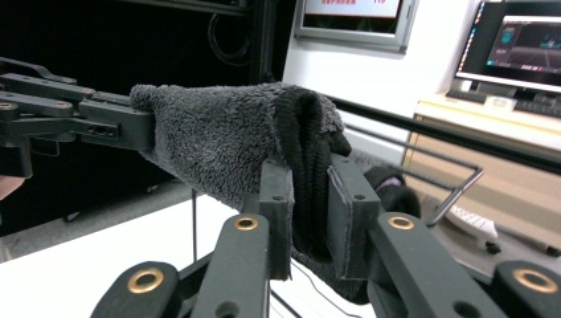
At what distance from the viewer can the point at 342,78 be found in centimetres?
148.9

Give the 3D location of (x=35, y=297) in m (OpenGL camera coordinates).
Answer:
(-0.306, -0.174, -0.358)

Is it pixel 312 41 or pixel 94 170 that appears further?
pixel 312 41

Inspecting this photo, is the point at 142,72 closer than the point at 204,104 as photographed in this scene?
No

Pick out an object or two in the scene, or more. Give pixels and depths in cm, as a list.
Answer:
- cloth (253, 137): 10.5 cm

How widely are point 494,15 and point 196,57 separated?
1399 mm

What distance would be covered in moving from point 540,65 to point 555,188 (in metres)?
0.584

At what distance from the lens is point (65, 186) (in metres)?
1.228

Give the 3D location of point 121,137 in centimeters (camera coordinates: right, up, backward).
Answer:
(-9.4, 1.3, -16.9)

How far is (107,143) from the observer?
0.556 feet

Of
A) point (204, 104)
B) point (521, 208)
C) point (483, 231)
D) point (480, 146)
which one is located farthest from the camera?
point (483, 231)

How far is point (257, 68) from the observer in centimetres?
151.8

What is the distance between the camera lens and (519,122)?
3.386 feet

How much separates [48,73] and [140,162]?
1.345 metres

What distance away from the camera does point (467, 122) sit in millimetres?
1116

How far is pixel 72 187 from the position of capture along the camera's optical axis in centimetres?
124.6

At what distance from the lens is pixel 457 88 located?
1513 millimetres

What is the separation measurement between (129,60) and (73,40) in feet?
0.630
